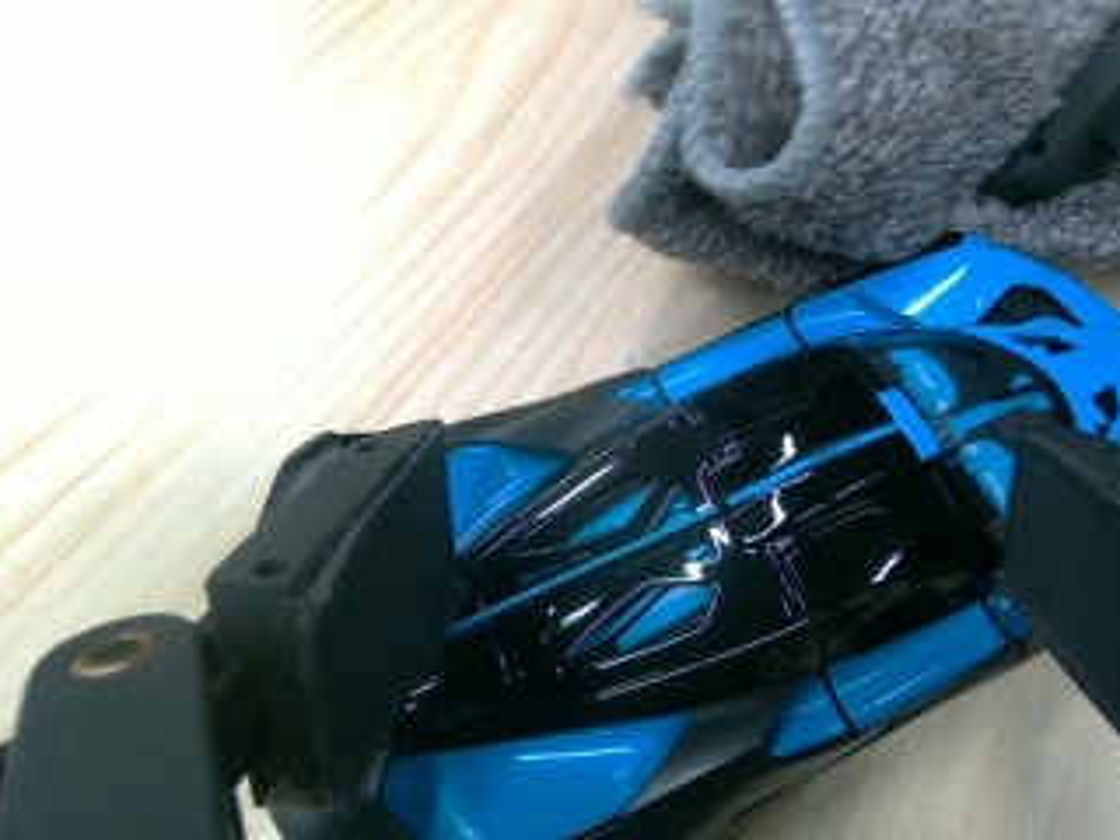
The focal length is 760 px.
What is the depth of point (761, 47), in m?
0.116
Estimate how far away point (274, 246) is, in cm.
16.8
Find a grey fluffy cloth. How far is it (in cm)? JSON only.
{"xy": [848, 106], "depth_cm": 10.6}
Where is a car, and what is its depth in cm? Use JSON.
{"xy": [729, 512], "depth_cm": 10.3}
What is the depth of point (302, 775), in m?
0.064
